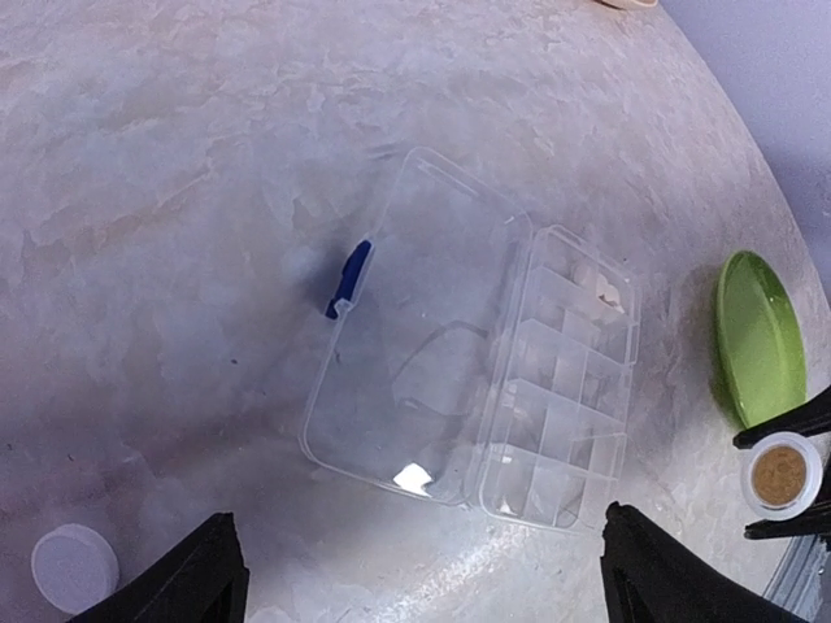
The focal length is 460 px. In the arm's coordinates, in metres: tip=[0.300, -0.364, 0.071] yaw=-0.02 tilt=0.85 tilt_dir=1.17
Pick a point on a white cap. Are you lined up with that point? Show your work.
White cap: pixel (73, 566)
Where the gripper would land, going straight down: (351, 510)
Error right in the image ≈ -0.095 m
Error up in the image ≈ -0.023 m
Image right, in the arm's axes = (cos(yaw), sin(yaw)) = (cos(-0.02), sin(-0.02)) = (1.000, -0.020)
Image up, in the arm's axes = (-sin(yaw), cos(yaw)) = (0.020, 1.000)
Move = error right × image right + error up × image up = -0.095 × (1.000, -0.020) + (-0.023) × (0.020, 1.000) = (-0.095, -0.021) m
Goal = tip + move = (0.300, -0.364) + (-0.095, -0.021) = (0.205, -0.385) m
Distance to move = √((-0.095)² + (-0.021)²) = 0.097 m
Lined up (within 0.02 m)? 0.097 ≥ 0.02, so no
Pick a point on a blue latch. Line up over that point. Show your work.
Blue latch: pixel (348, 278)
Where the gripper would land, going straight down: (351, 510)
Error right in the image ≈ -0.005 m
Error up in the image ≈ 0.084 m
Image right, in the arm's axes = (cos(yaw), sin(yaw)) = (cos(-0.02), sin(-0.02)) = (1.000, -0.020)
Image up, in the arm's axes = (-sin(yaw), cos(yaw)) = (0.020, 1.000)
Move = error right × image right + error up × image up = -0.005 × (1.000, -0.020) + 0.084 × (0.020, 1.000) = (-0.003, 0.084) m
Goal = tip + move = (0.300, -0.364) + (-0.003, 0.084) = (0.297, -0.280) m
Distance to move = √((-0.003)² + 0.084²) = 0.084 m
Lined up to begin with (within 0.02 m)? 0.084 ≥ 0.02, so no
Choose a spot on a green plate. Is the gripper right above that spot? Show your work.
Green plate: pixel (760, 338)
Where the gripper would land, going straight down: (351, 510)
Error right in the image ≈ 0.305 m
Error up in the image ≈ 0.084 m
Image right, in the arm's axes = (cos(yaw), sin(yaw)) = (cos(-0.02), sin(-0.02)) = (1.000, -0.020)
Image up, in the arm's axes = (-sin(yaw), cos(yaw)) = (0.020, 1.000)
Move = error right × image right + error up × image up = 0.305 × (1.000, -0.020) + 0.084 × (0.020, 1.000) = (0.307, 0.078) m
Goal = tip + move = (0.300, -0.364) + (0.307, 0.078) = (0.607, -0.286) m
Distance to move = √(0.307² + 0.078²) = 0.317 m
Lined up (within 0.02 m)? 0.317 ≥ 0.02, so no
